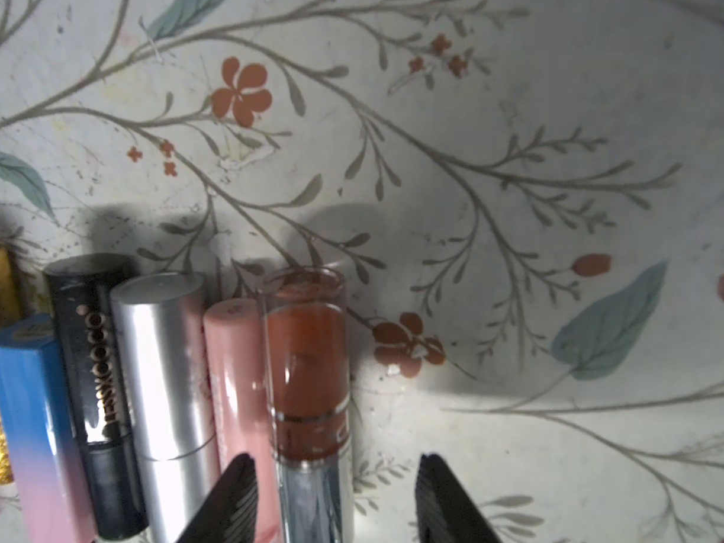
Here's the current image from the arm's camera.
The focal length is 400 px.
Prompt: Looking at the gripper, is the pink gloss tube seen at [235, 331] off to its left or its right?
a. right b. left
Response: b.

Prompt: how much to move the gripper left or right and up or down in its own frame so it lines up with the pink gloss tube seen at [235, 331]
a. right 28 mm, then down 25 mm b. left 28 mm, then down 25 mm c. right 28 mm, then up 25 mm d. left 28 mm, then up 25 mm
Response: d.

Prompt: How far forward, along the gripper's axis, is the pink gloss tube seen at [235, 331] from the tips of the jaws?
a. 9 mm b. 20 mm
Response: b.

